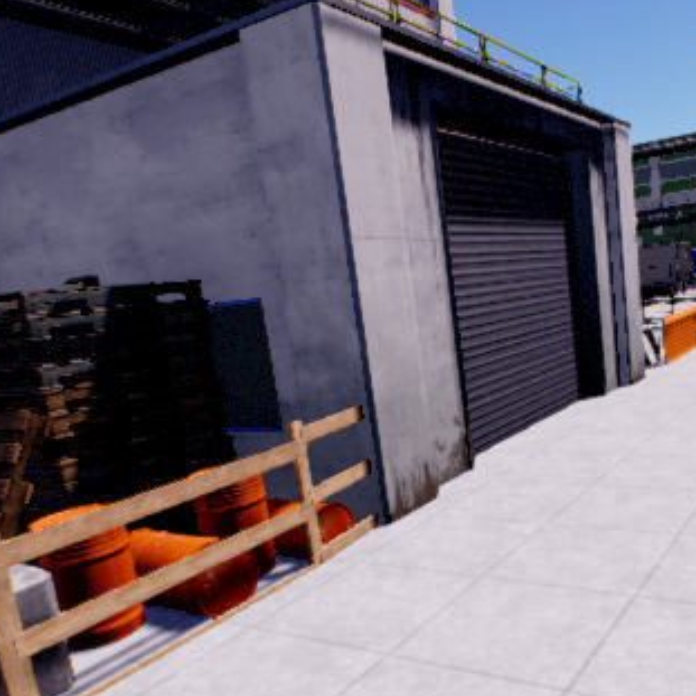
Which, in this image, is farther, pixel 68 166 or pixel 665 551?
pixel 68 166

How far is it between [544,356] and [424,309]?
3.95 m

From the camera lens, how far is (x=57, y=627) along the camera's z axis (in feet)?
15.0

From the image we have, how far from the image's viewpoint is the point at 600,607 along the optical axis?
4.55m

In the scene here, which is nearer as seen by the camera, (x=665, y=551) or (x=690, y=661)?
(x=690, y=661)

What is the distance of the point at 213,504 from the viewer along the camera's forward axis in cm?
620

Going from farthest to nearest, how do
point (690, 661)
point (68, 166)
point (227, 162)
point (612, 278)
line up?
point (612, 278) → point (68, 166) → point (227, 162) → point (690, 661)

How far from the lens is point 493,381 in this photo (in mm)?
9961

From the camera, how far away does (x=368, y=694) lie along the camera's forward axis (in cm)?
405

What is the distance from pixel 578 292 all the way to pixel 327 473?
7.07 meters

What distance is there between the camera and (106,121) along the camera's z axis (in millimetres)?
9205

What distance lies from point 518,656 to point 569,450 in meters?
5.19

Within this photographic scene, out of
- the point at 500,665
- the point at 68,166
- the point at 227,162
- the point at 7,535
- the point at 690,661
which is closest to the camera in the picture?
the point at 690,661

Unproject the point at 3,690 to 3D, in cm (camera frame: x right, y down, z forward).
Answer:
(-203, 209, 455)

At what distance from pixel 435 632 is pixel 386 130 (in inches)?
195

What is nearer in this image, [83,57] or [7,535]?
[7,535]

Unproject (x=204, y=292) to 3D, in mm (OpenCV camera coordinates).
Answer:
(-1526, -579, 8604)

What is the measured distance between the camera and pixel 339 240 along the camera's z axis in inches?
276

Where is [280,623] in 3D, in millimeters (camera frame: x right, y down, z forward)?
(-468, 2047, 5264)

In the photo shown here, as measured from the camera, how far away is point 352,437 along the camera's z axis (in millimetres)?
7237

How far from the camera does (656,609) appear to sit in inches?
172

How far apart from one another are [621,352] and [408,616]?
32.0 feet

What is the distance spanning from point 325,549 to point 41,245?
630 cm
